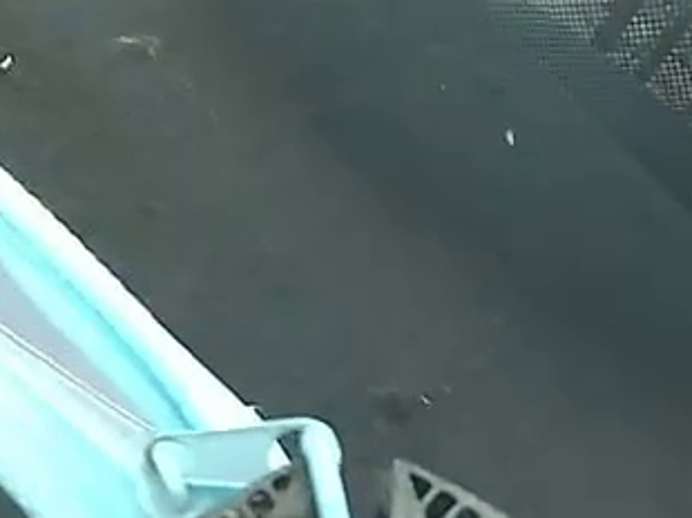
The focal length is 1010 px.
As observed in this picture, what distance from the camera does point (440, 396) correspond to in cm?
40.0

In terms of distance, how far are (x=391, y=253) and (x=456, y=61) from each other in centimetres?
13.3

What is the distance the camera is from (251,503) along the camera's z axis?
0.410 ft

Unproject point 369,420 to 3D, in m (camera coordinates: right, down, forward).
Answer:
(0.009, 0.062, 0.385)

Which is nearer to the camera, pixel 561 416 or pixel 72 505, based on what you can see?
pixel 72 505

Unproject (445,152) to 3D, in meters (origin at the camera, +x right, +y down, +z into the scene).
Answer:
(0.047, -0.050, 0.478)

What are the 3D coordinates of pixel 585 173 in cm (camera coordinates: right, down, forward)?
(11.9, -4.3, 49.5)

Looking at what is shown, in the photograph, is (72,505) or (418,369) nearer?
(72,505)

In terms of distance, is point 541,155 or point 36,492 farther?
point 541,155

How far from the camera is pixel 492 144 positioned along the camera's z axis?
0.491 meters

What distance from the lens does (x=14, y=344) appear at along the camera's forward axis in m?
0.172

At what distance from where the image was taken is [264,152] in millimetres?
450

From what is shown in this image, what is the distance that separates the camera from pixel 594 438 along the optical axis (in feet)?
1.332

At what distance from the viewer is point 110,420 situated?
166mm

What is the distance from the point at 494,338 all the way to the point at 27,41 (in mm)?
236

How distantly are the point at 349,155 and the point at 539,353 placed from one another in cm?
12.4

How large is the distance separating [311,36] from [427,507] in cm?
40.3

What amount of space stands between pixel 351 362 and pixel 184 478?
0.789 ft

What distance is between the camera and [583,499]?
15.32 inches

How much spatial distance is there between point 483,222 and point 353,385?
0.111 m

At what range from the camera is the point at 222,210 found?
16.78 inches
